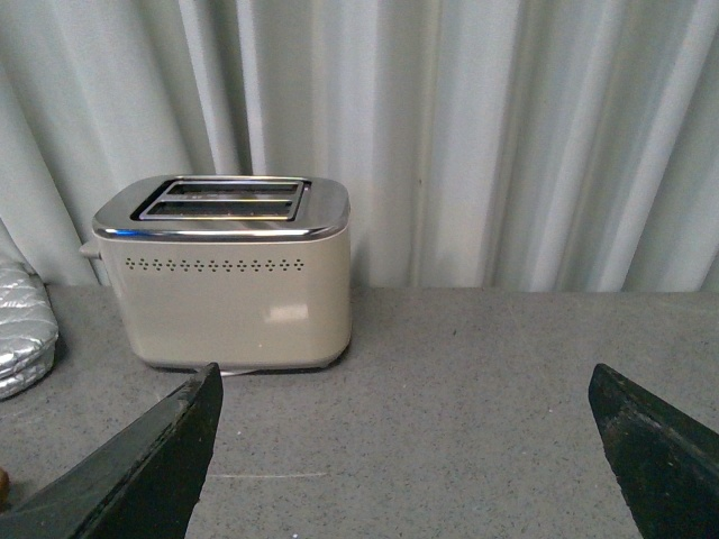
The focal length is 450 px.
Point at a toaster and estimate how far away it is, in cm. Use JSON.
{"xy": [228, 266], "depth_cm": 41.9}
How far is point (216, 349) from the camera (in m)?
0.476
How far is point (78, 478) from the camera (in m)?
0.065
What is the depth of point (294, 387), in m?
0.486
